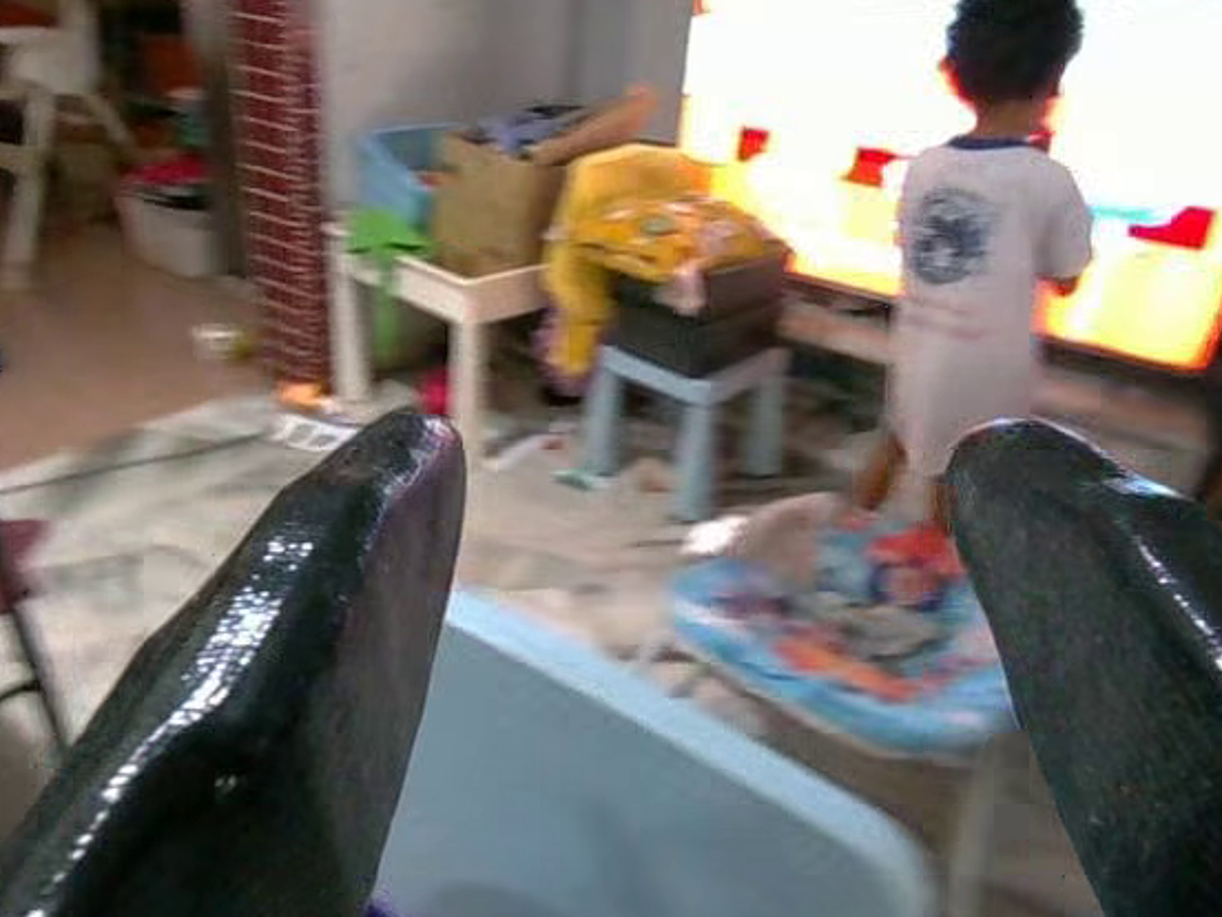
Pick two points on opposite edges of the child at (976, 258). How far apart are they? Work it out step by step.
True size ≈ 22.2 cm
Endpoints: (905, 247), (1079, 275)
Size in pixels = √((1079 - 905)² + (275 - 247)²) = 176 px
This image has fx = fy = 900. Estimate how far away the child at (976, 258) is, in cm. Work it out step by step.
Depth = focal length × true size / size in pixels = 900 × 22.2 / 176 = 113.5 cm
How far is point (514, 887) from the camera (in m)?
0.435
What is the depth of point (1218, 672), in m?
0.061
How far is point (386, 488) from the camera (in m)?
0.077
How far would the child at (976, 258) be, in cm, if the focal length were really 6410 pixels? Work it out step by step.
Depth = focal length × true size / size in pixels = 6410 × 22.2 / 176 = 808.5 cm
